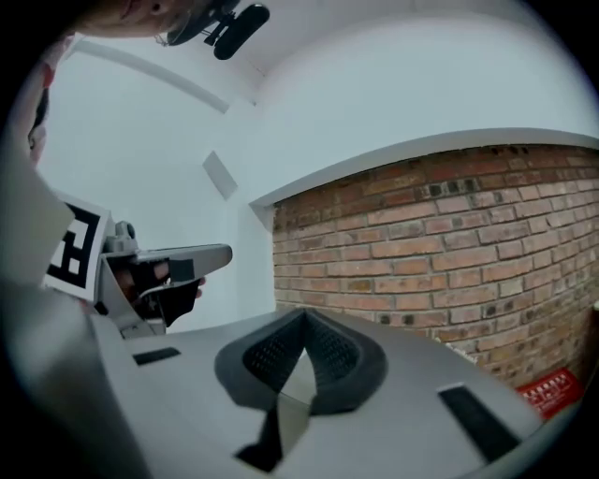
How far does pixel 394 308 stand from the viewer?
39.2 centimetres

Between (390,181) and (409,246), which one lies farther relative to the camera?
(390,181)

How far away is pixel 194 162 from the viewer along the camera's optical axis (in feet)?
1.89

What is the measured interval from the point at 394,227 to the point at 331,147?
1.145ft

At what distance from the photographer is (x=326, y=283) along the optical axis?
1.786ft

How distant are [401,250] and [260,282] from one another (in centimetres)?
61.2

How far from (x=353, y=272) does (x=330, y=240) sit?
153 millimetres

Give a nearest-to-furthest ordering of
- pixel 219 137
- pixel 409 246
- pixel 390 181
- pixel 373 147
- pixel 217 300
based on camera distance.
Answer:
pixel 373 147 < pixel 409 246 < pixel 390 181 < pixel 217 300 < pixel 219 137

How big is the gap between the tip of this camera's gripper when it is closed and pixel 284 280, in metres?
0.59

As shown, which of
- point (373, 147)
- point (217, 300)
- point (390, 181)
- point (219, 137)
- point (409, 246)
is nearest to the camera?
point (373, 147)

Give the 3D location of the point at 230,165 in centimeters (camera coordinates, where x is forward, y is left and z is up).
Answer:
(61.0, 37.1, 36.6)

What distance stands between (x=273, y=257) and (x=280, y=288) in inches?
6.43

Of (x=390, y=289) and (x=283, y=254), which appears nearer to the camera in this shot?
(x=390, y=289)

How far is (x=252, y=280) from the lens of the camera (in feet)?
2.02

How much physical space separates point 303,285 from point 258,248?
285 millimetres

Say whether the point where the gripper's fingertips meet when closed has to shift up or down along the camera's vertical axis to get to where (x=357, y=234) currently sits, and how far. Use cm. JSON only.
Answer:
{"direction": "up", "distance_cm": 6.8}

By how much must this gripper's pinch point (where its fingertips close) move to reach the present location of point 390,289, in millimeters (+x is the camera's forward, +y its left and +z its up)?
(304, -292, -117)

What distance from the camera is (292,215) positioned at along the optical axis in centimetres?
69.3

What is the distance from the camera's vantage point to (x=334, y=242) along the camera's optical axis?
55.0 cm

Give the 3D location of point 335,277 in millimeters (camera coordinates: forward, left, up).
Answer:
(529, -119, -152)

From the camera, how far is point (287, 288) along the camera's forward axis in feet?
2.12

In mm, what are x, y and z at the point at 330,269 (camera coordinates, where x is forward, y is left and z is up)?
(542, -102, -124)

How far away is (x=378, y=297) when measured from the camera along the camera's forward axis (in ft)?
1.41

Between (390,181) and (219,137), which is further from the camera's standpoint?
(219,137)

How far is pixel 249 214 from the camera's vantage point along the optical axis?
666 mm

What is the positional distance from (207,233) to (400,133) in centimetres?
85.9

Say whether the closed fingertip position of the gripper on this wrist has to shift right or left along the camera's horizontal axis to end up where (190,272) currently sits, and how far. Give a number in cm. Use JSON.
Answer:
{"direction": "left", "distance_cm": 8.9}
